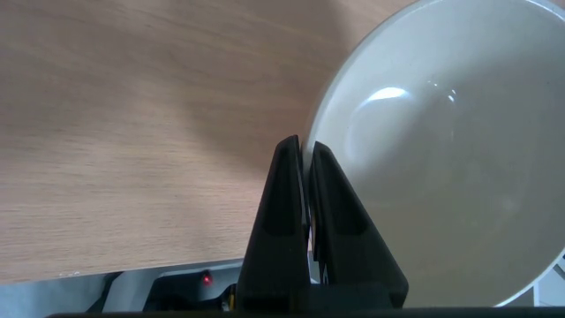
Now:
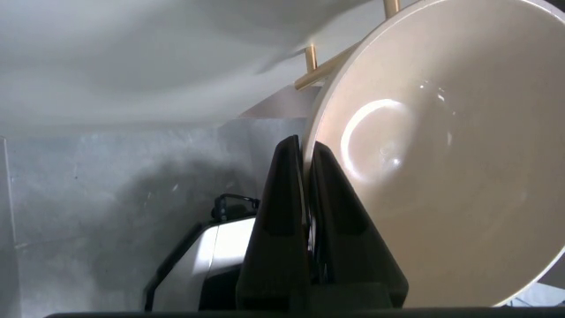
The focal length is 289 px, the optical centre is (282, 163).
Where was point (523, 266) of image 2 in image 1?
moved
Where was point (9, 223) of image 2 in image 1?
out of view
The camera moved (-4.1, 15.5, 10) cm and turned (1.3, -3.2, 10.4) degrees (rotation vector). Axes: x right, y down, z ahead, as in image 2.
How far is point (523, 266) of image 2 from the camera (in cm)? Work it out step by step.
Match in image 1: it moved, so can't triangulate
Estimated depth ~ 15.3 cm
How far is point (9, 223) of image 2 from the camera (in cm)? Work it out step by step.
Match in image 1: out of view, so can't triangulate
Estimated depth ~ 56.7 cm
